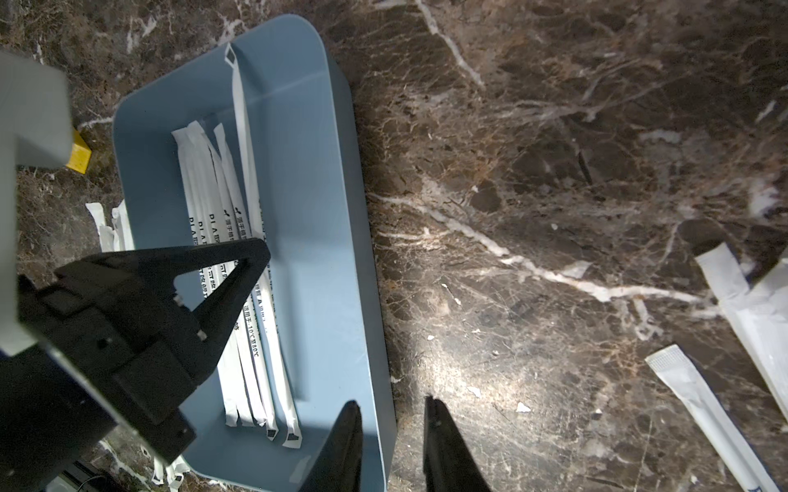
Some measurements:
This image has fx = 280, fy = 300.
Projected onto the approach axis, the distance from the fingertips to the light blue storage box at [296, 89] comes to 154 millimetres.
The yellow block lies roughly 393 millimetres from the fingertips.
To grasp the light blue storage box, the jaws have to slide left.
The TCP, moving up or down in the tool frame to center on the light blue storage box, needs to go 97 millimetres up.
